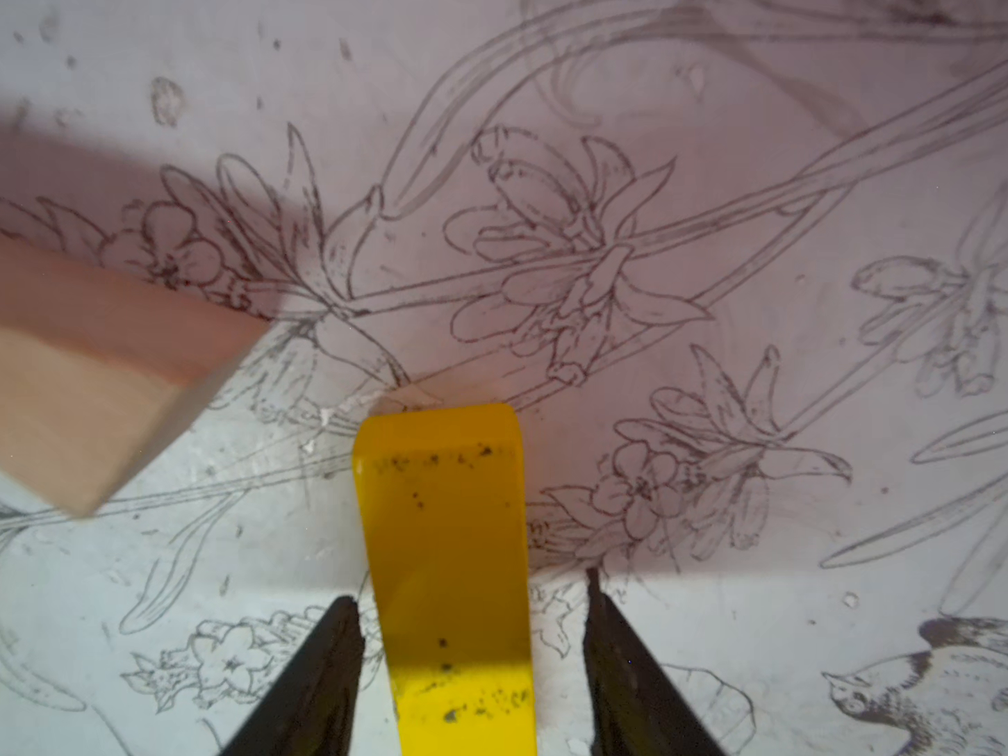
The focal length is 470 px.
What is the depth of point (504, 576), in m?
0.090
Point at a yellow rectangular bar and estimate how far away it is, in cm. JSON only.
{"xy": [438, 465], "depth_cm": 8.2}
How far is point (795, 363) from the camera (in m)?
0.096
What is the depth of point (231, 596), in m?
0.105
